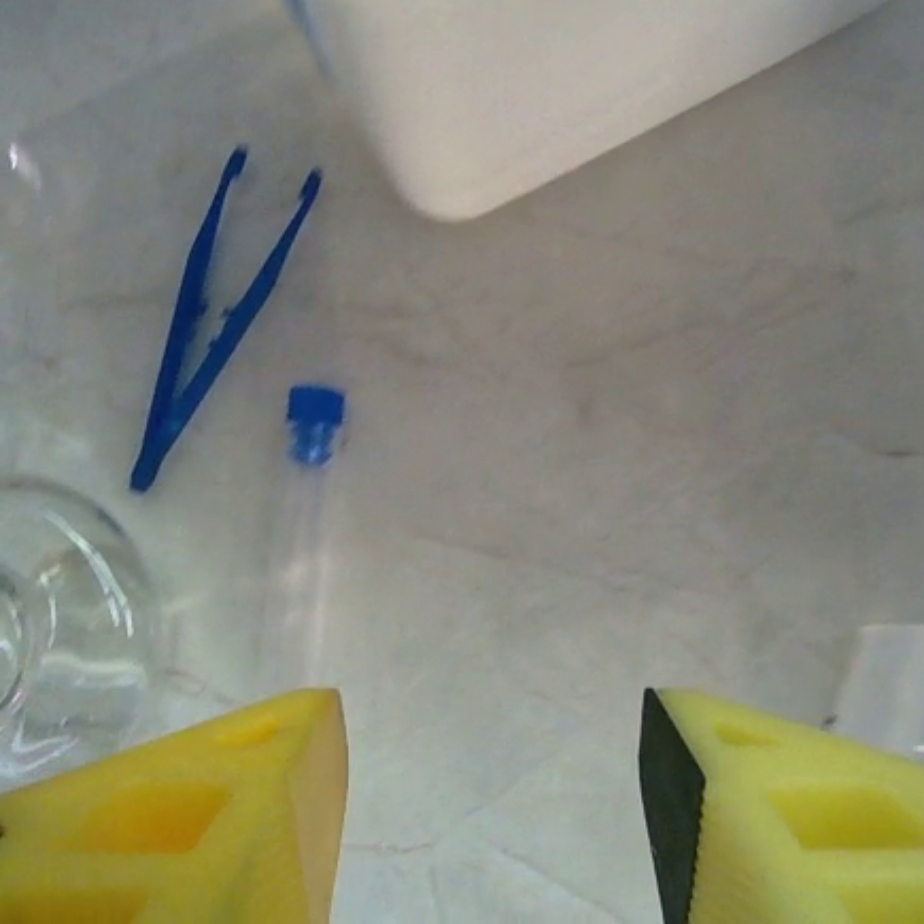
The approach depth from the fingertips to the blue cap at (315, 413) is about 13.7 centimeters.
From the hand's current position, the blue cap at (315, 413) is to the left.
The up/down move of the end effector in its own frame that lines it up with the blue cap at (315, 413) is 2.7 centimeters down.
